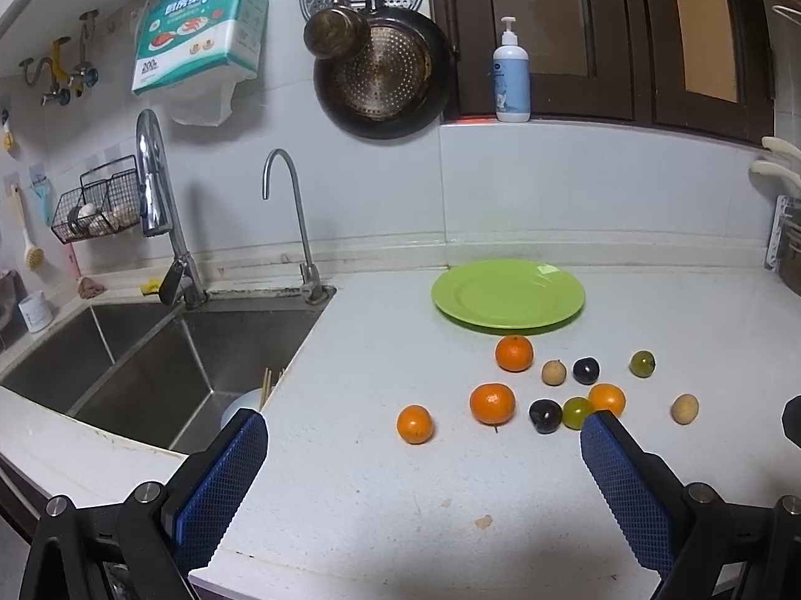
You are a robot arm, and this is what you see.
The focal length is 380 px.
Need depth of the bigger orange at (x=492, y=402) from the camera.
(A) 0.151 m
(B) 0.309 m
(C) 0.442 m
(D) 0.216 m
B

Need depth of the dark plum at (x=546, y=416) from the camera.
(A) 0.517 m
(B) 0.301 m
B

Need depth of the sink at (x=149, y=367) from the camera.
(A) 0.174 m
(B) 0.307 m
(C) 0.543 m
C

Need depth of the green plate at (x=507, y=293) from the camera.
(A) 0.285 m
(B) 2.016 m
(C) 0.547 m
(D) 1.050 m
C

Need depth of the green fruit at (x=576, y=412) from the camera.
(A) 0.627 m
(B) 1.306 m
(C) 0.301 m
C

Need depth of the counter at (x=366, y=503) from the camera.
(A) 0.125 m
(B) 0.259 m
B

